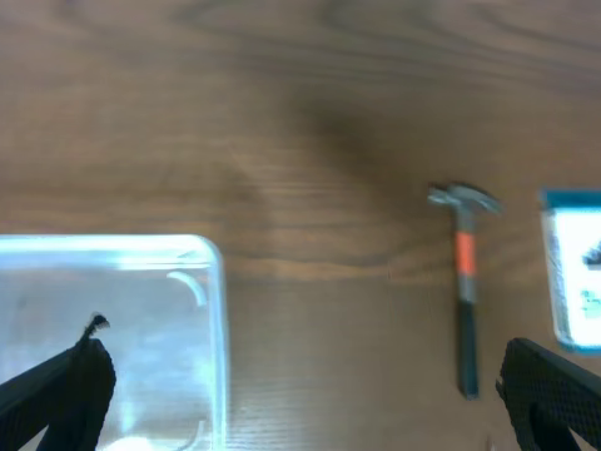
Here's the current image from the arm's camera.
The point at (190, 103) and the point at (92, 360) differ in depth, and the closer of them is the point at (92, 360).
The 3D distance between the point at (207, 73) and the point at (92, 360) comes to 13 inches.
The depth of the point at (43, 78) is 14 inches.
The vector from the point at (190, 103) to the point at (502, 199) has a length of 12 inches.
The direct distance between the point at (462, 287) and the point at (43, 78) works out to 16 inches.
